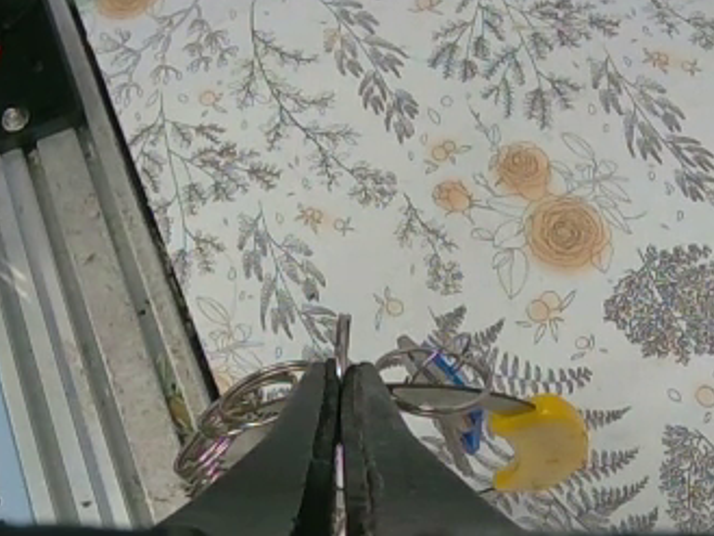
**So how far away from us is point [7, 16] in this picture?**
about 47.0 cm

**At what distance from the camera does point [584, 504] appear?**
about 35.7 cm

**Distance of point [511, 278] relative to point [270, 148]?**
about 14.2 cm

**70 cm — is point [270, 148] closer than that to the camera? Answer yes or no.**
yes

